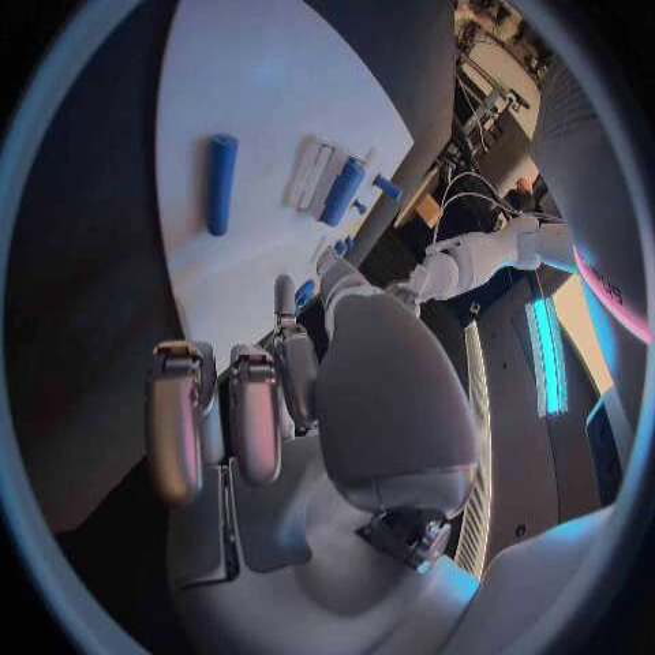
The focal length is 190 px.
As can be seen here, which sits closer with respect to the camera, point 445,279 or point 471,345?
point 445,279

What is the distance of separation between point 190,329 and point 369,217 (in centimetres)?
40.4

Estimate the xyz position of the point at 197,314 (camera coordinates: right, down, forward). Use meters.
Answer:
(-0.124, -0.010, 0.156)

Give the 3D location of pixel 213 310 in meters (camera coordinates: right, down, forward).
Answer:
(-0.117, -0.014, 0.177)

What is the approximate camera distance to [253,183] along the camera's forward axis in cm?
11.1

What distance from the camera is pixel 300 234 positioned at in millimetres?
216

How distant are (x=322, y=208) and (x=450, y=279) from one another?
0.315m

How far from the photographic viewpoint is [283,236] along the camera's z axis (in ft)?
0.630

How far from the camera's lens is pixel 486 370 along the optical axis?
6.584 feet

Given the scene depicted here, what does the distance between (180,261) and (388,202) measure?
18.98 inches

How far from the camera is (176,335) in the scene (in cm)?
14.4

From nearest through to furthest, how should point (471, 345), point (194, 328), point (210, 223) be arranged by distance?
1. point (210, 223)
2. point (194, 328)
3. point (471, 345)

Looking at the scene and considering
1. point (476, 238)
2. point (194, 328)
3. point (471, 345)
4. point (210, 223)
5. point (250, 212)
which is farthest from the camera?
point (471, 345)

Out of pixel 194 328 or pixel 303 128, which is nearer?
pixel 303 128

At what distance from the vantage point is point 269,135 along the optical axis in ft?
0.300

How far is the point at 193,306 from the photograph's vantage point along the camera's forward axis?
0.471 ft

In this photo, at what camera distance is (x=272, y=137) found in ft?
0.307

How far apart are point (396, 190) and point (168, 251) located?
0.939ft

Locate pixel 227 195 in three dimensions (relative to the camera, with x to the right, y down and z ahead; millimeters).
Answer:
(-53, -58, 84)

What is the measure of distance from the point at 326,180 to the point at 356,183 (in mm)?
30

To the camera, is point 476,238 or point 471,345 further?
point 471,345

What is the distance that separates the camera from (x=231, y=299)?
0.633ft

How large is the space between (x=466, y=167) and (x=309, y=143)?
80.9 centimetres
